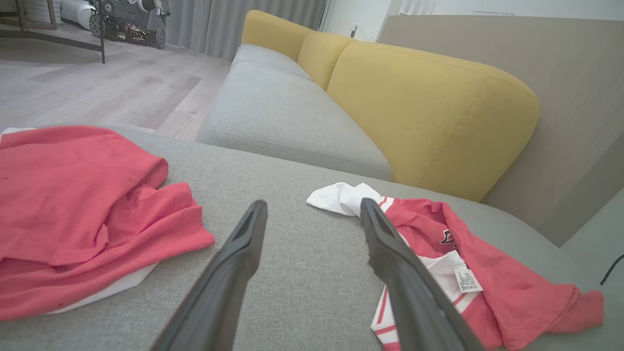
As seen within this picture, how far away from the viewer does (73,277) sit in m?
0.157

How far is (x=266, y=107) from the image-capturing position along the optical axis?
2.306 feet

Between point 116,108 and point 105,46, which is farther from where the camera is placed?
point 105,46

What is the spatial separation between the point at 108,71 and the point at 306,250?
2046 millimetres

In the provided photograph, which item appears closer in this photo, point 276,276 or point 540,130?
point 276,276

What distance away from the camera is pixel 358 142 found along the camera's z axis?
736 millimetres

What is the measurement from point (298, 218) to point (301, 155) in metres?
0.338

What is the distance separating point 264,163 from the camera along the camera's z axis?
41.7cm

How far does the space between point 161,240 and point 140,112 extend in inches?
52.12

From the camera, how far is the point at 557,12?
88.2 centimetres

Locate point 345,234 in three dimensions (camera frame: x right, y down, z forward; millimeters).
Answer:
(41, 60, 297)

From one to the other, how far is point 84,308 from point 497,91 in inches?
32.37

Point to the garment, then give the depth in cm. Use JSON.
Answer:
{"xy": [492, 278], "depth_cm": 28.4}

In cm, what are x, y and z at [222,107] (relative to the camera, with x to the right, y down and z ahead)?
(-24.5, -21.8, 64.8)

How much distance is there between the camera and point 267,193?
32.0 centimetres

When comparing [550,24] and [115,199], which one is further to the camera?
[550,24]

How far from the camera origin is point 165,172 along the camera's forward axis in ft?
0.914

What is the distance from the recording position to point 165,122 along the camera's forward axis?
1.199 meters
